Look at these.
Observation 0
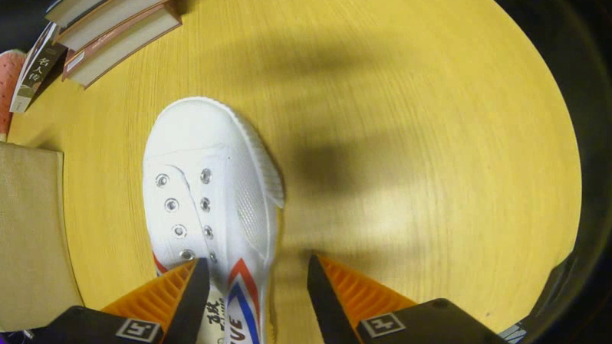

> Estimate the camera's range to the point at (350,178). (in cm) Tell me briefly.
About 16.9 cm from the camera.
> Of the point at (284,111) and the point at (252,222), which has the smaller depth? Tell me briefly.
The point at (252,222) is the nearer one.
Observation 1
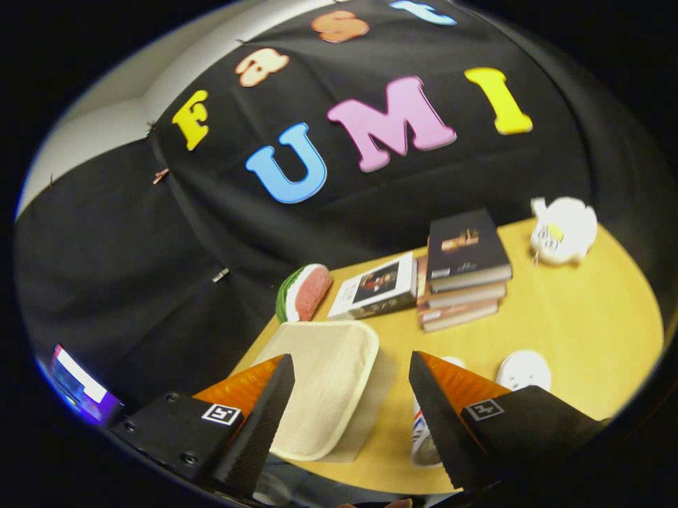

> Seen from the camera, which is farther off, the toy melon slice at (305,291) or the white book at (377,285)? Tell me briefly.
The more distant is the toy melon slice.
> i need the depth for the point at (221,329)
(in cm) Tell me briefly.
The point at (221,329) sits about 106.4 cm away.
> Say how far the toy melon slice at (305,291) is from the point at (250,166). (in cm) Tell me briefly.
Around 70.1 cm.
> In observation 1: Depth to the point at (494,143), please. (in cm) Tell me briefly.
Close to 59.0 cm.
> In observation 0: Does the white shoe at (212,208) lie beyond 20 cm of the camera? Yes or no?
No.
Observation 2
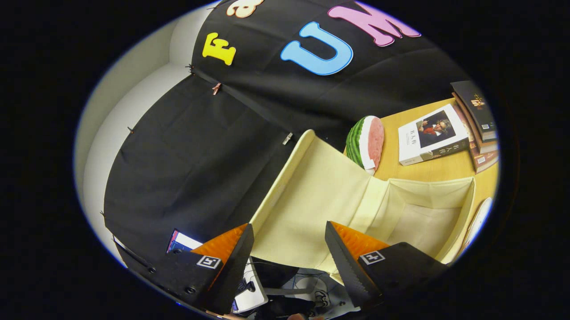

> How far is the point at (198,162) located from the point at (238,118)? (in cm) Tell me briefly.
It's about 46.9 cm.
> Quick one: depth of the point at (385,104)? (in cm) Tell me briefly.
About 58.2 cm.
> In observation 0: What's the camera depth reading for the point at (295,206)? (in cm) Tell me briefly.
Estimated at 17.2 cm.
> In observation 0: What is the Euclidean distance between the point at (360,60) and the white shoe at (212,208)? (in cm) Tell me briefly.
Looks like 16.3 cm.
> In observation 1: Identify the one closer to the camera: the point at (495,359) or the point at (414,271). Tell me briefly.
The point at (495,359), I think.
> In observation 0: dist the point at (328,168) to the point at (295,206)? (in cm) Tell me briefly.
Best guess: 3.7 cm.
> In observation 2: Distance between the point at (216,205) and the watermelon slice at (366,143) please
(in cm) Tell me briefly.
The distance is about 92.1 cm.
